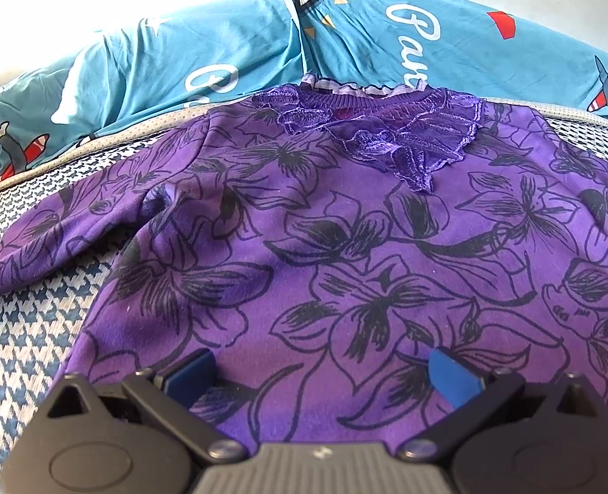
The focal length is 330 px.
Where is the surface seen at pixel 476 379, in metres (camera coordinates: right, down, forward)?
(0.057, 0.044, 0.092)

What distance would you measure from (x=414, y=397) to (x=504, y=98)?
48.3 cm

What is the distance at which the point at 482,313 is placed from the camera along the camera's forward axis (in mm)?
155

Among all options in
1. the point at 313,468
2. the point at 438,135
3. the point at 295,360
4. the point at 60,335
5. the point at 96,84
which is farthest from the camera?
the point at 96,84

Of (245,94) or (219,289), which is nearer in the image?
(219,289)

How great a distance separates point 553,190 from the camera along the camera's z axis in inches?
8.61

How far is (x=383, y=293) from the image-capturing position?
0.566 ft

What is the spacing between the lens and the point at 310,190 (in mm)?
235

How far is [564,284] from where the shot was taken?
161 mm

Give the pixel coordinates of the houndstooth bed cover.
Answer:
[15, 345]

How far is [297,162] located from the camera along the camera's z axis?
0.825 feet

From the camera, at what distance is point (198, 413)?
12.6 cm

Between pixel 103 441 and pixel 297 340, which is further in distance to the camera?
pixel 297 340

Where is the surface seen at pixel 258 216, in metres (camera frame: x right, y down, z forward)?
(-0.031, -0.020, 0.219)

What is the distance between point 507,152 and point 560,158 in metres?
0.06

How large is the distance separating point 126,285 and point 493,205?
0.831ft

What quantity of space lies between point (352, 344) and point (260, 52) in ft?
1.29

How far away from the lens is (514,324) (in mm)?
146

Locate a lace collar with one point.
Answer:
[412, 148]
